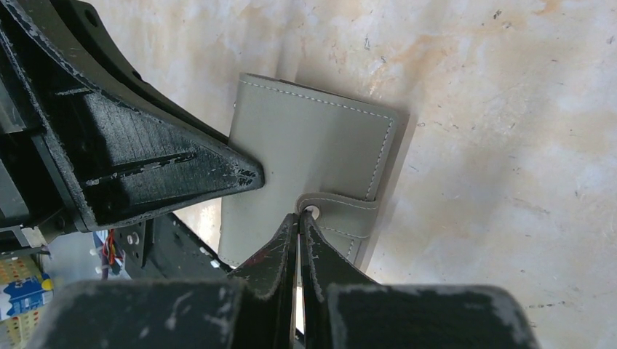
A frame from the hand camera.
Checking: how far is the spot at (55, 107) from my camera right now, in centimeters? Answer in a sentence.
The depth of the spot at (55, 107) is 12.7 cm.
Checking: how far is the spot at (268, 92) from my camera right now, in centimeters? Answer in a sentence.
The depth of the spot at (268, 92) is 14.5 cm.
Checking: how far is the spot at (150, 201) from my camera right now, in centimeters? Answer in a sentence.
The depth of the spot at (150, 201) is 15.5 cm.
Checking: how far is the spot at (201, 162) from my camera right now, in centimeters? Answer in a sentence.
The depth of the spot at (201, 162) is 15.2 cm.
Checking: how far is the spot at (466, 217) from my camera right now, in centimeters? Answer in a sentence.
The depth of the spot at (466, 217) is 13.3 cm.
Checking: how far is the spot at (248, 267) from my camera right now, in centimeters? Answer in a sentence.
The depth of the spot at (248, 267) is 8.5 cm.
